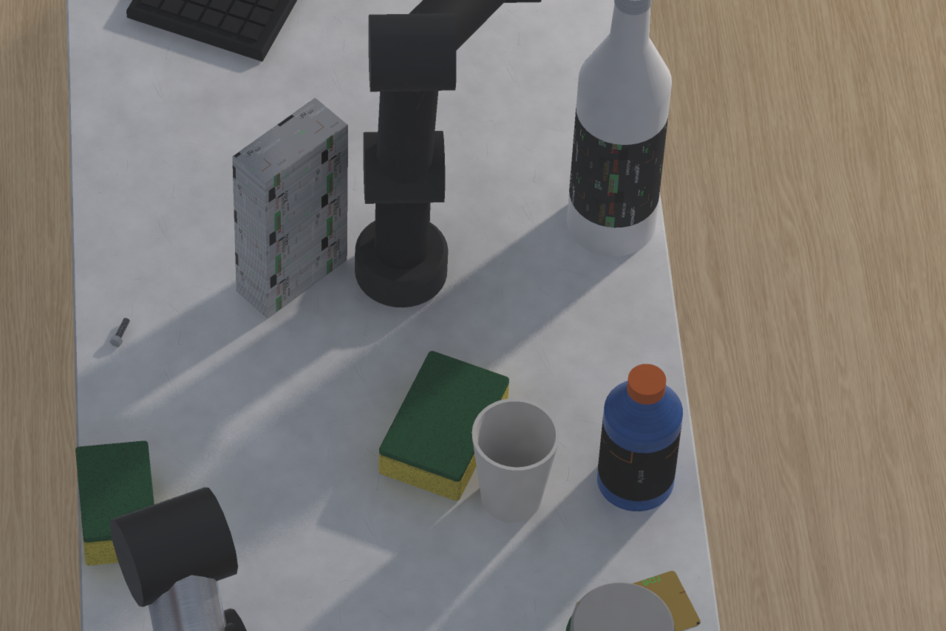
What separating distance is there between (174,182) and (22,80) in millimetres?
1270

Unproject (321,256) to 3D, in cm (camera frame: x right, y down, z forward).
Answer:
(-12.6, -4.9, 322.8)

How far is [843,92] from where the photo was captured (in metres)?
4.569

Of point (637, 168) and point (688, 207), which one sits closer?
point (637, 168)

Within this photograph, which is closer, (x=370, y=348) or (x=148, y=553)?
(x=148, y=553)

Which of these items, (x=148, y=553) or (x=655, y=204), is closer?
(x=148, y=553)

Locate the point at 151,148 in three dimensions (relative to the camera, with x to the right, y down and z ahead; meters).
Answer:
(-0.276, -0.143, 3.333)

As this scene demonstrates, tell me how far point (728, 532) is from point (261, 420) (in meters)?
1.131

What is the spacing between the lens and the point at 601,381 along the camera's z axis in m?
3.201

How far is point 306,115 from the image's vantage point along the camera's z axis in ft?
10.257

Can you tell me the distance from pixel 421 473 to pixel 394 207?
0.219 metres

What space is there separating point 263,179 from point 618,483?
37.3cm

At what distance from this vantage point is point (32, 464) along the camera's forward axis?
4220 mm

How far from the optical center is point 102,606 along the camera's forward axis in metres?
3.057

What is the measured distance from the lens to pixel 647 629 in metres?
2.895

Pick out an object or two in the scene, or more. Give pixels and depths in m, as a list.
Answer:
- bottle [619, 137]: 3.151 m
- sponge [110, 492]: 3.073 m

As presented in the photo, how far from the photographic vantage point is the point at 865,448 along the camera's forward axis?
167.99 inches

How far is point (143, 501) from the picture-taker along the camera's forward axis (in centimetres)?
306.9
